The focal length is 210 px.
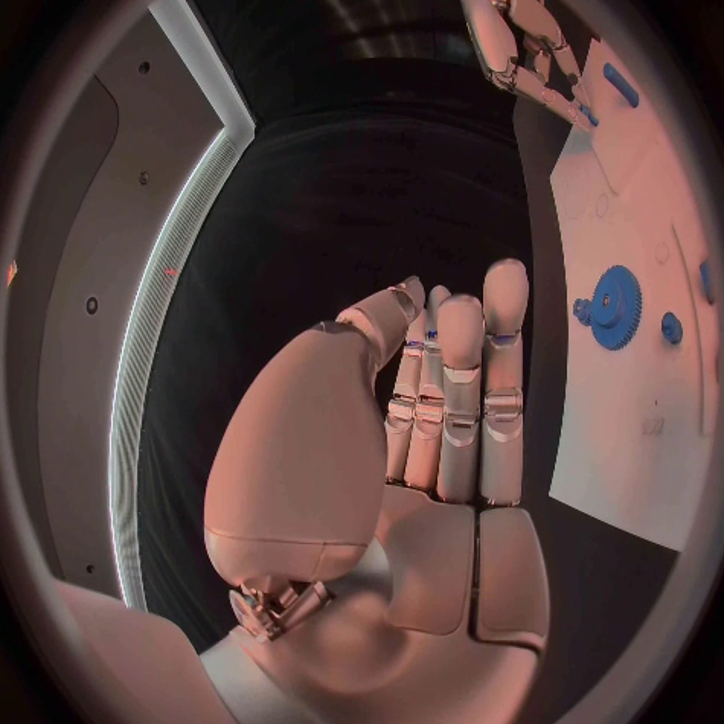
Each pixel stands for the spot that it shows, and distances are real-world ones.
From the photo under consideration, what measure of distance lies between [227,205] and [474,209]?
1.173 metres

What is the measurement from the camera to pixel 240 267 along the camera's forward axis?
0.762 metres

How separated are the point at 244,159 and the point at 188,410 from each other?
1174mm

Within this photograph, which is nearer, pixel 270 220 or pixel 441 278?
pixel 441 278

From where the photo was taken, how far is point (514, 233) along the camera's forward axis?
1.569 ft

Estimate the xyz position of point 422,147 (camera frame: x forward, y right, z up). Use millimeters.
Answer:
(590, 220, 630)

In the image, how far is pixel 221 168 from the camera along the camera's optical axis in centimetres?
91.4

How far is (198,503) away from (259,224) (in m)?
1.021

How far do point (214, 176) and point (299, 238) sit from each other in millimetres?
919

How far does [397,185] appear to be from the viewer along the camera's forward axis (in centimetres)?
60.0

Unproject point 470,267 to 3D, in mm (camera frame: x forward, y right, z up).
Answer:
(515, 301, 212)

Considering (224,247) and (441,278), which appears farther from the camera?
(224,247)

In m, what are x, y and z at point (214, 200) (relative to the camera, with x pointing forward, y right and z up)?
(0.953, -0.914, 0.800)

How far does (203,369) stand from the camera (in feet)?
2.492

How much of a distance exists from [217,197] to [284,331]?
3.298 feet

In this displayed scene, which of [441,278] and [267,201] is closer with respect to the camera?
[441,278]

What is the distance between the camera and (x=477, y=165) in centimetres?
52.9

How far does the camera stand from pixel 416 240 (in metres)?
0.562

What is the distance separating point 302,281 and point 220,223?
712mm

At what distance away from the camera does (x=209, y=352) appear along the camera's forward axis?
0.758m

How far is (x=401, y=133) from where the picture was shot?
24.43 inches
